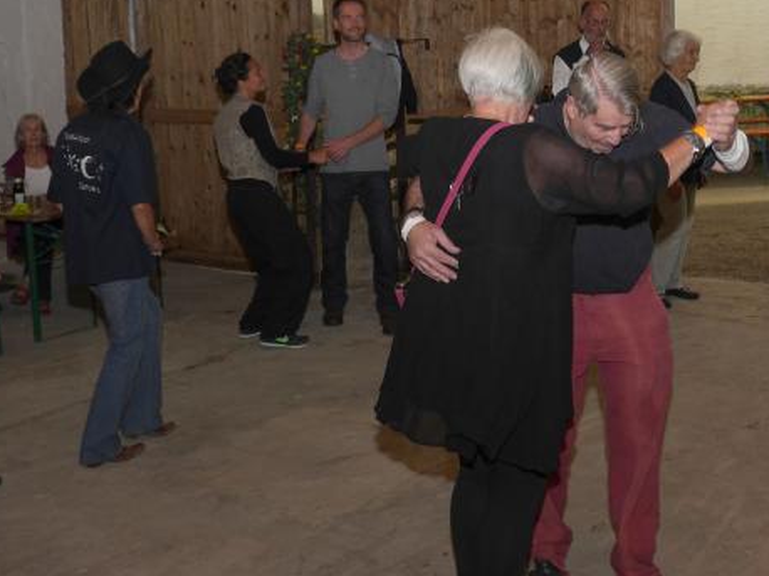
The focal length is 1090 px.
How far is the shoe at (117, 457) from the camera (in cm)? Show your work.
Opposite edges: (80, 463), (145, 447)
True span parallel to the image plane ≈ 26.3 cm
Span in pixels = √((145 − 80)² + (463 − 447)²) = 67 px
Distance from the camera = focal length × true span ÷ span in pixels = 1090 × 26.3 ÷ 67 = 427.9 cm
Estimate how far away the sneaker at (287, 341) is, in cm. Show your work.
Opposite edges: (258, 340), (309, 340)
True span parallel to the image plane ≈ 27.0 cm
Span in pixels = 309 − 258 = 51 px
Distance from the camera = focal length × true span ÷ span in pixels = 1090 × 27.0 ÷ 51 = 577.1 cm
